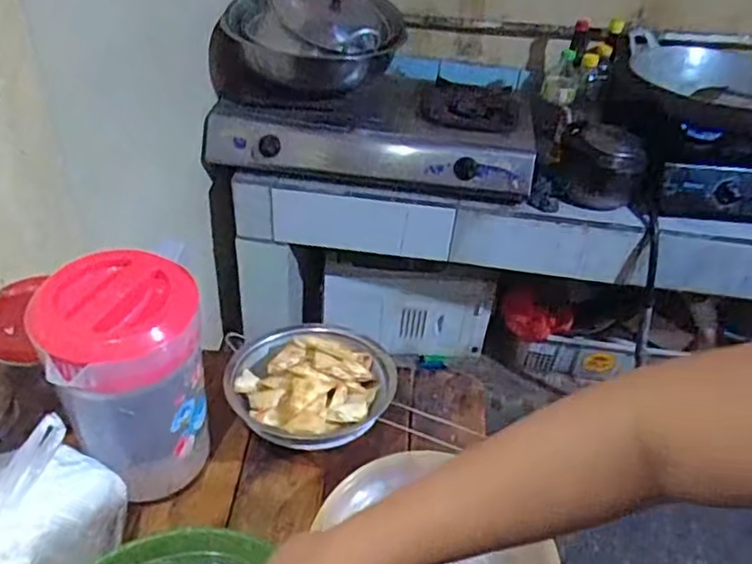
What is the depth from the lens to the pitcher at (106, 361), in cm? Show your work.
Edges: (133, 248), (133, 503)
Physical span across the view ≈ 23.0 cm
Span in the image = 503 − 248 = 255 px
Focal length ≈ 650 px
Depth = focal length × physical span / span in the image = 650 × 23.0 / 255 = 58.6 cm
